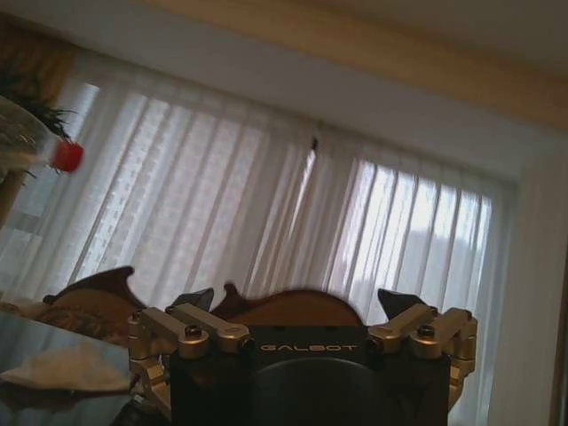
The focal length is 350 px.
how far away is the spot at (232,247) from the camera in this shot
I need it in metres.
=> approx. 2.500 metres
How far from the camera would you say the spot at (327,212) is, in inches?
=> approx. 103.7 inches
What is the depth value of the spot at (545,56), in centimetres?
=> approx. 173.7 centimetres
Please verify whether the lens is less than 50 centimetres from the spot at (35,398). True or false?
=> true
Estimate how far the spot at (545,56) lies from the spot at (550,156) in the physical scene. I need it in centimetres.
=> approx. 59.0 centimetres
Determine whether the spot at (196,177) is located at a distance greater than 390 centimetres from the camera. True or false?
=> false
